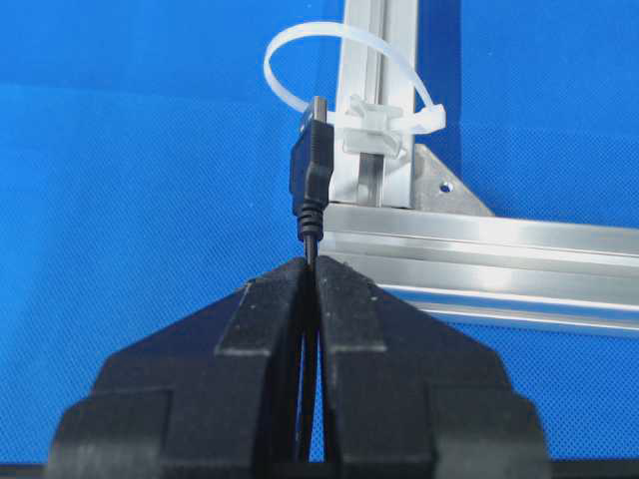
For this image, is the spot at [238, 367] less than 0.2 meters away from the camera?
Yes.
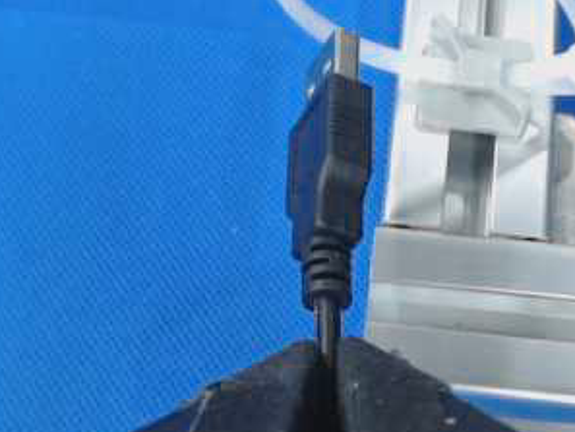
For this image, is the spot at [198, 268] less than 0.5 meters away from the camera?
Yes.
